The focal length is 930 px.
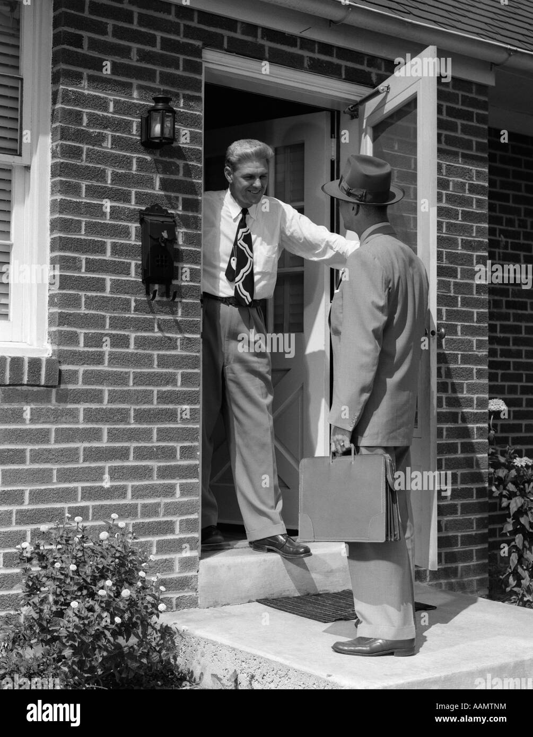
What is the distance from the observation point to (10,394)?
438 cm

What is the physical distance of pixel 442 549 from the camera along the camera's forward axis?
5.92 m

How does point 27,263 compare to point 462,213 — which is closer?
point 27,263

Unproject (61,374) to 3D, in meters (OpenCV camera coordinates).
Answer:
(-1.00, 0.03, 4.54)

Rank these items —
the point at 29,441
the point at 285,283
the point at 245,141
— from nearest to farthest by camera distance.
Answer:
1. the point at 29,441
2. the point at 245,141
3. the point at 285,283

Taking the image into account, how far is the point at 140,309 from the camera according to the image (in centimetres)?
482

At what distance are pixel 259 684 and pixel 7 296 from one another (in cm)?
223

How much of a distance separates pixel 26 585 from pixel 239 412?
5.79 feet

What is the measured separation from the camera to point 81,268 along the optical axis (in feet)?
15.2

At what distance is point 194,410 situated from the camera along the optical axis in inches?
197

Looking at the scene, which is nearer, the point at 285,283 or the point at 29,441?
the point at 29,441

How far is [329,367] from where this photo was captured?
5898 mm

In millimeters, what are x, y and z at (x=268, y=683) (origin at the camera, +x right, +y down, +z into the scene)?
(9, 1312, 3869)

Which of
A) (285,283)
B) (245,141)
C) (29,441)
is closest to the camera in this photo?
(29,441)

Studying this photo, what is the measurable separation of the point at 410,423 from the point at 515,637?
1.18 meters

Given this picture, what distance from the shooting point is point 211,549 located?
530cm

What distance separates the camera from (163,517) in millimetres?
4852

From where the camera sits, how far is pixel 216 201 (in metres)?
5.46

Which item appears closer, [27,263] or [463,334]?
[27,263]

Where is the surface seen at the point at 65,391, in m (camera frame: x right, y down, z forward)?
(-0.98, 0.11, 4.55)

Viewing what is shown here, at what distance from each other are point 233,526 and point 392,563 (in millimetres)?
2478

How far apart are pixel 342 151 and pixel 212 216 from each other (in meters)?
1.09
